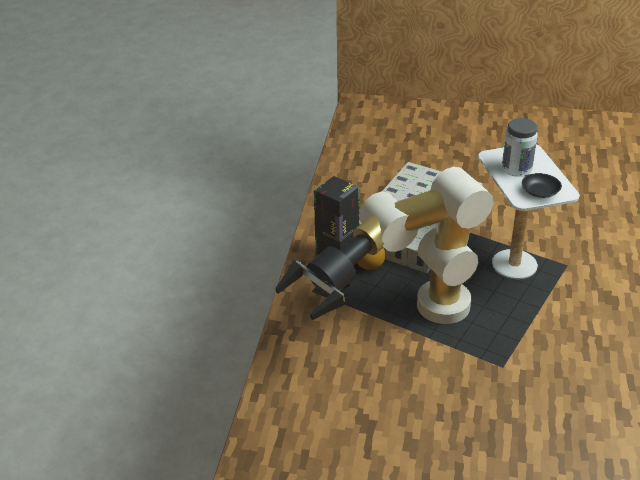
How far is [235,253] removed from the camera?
3.076 m

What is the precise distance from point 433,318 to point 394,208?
26.1 cm

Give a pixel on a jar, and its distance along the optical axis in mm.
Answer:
(519, 147), 1839 mm

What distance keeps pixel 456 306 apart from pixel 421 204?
25.3 centimetres

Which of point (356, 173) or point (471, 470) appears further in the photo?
point (356, 173)

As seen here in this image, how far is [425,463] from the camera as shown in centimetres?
162.5

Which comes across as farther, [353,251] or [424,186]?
[424,186]

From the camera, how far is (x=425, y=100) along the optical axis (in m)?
2.642

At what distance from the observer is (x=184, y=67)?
13.596 feet

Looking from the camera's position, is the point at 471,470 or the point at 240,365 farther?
the point at 240,365

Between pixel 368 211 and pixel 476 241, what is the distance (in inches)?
15.75

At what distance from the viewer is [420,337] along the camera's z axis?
73.85 inches

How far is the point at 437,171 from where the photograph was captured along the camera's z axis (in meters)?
2.253

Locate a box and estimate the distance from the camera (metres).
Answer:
[335,213], 1.950 metres

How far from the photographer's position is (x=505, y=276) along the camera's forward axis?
2013 millimetres

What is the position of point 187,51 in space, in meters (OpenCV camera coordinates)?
(-0.622, -0.885, 4.270)

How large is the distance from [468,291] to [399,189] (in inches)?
14.64

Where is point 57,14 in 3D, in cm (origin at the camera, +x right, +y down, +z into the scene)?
(-133.6, -114.8, 463.0)

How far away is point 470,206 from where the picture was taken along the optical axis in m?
1.735
